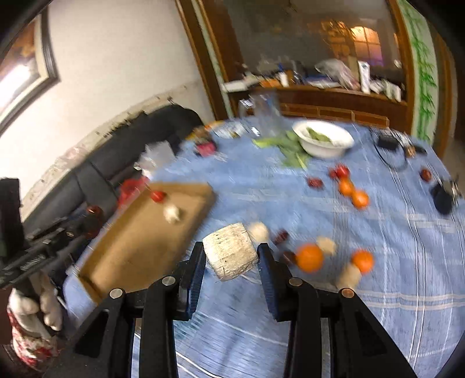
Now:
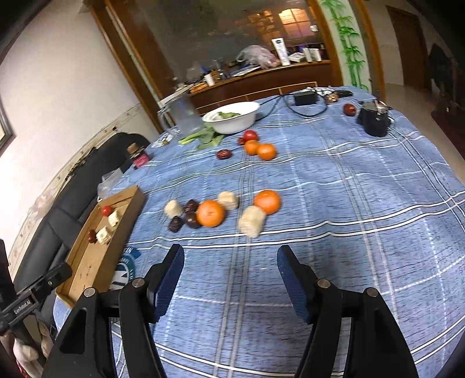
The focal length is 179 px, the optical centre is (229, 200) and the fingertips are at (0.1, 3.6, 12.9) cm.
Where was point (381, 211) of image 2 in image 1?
[431, 293]
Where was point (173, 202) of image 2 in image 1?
[260, 224]
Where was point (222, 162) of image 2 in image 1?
[313, 191]
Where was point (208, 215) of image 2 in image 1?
[310, 260]
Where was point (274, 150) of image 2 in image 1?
[367, 201]
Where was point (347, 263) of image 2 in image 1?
[401, 331]
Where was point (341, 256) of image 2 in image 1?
[399, 325]
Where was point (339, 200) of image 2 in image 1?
[410, 275]
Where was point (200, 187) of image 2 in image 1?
[289, 215]
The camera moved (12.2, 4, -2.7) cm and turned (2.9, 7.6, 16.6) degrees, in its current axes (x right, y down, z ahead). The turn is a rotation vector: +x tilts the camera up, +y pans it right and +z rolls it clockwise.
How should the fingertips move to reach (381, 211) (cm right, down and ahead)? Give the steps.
In image 1: (431, 293)
Lens distortion: too large to triangulate
Depth by eye ≈ 15.5 cm
Right of the camera ≈ 18.0 cm
Down from the camera ≈ 1.2 cm
From the fingertips = (right, down, depth) - fingertips = (18.0, 1.2, 15.5) - (0.1, 3.6, 12.9) = (17.9, -2.4, 2.6) cm
Between the fingers? no
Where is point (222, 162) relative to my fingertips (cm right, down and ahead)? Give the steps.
In image 1: (313, 191)
Lens distortion: too large to triangulate
Depth by eye ≈ 36.2 cm
Right of the camera ≈ -1.5 cm
Down from the camera ≈ -8.0 cm
From the fingertips = (right, down, depth) - fingertips = (-1.5, -8.0, 36.2) - (0.1, 3.6, 12.9) = (-1.6, -11.6, 23.3) cm
Between the fingers? no
